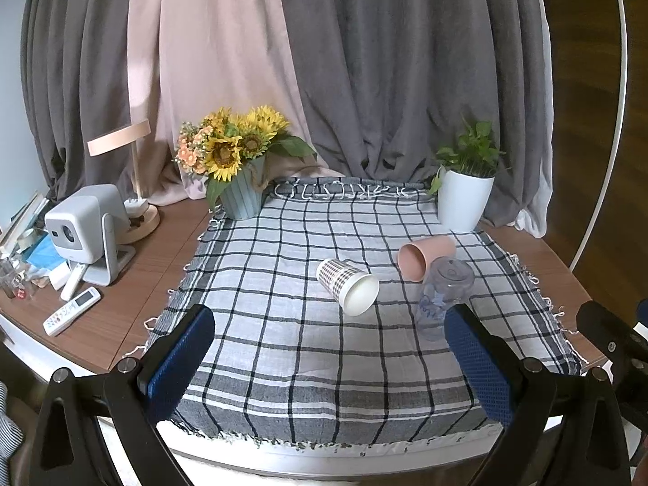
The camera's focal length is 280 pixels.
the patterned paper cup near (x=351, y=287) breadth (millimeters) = 61
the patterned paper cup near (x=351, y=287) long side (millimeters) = 103
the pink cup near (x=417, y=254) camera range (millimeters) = 508
